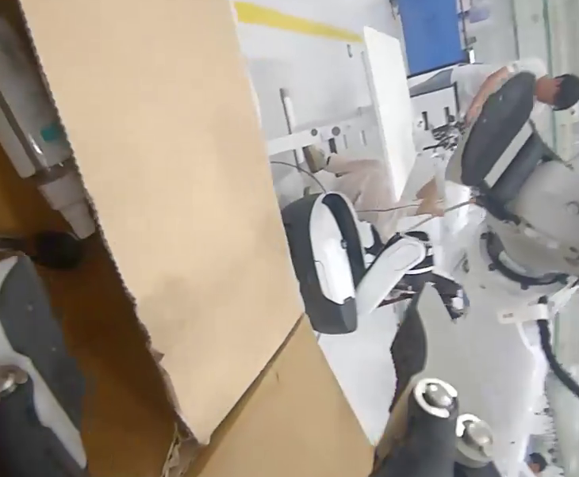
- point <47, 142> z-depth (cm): 22
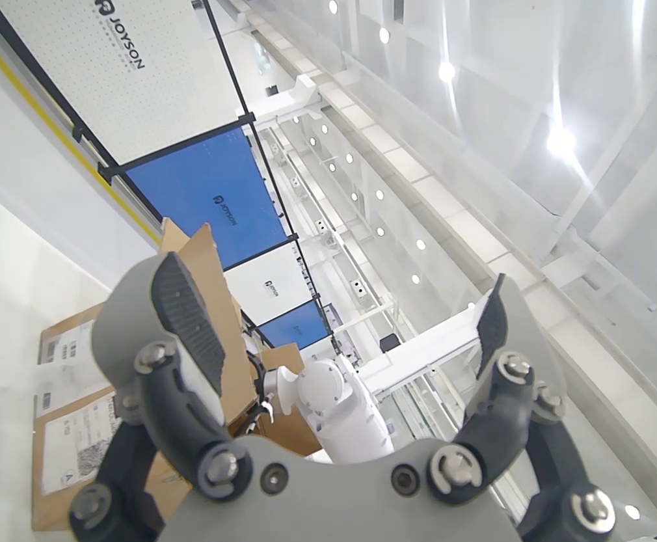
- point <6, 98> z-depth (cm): 151
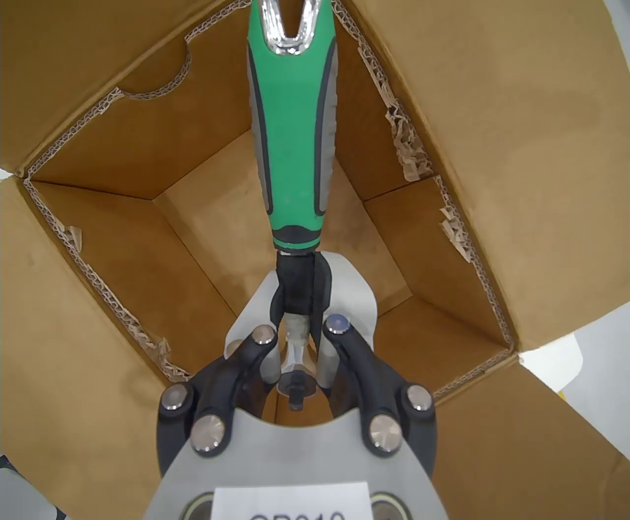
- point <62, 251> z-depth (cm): 15
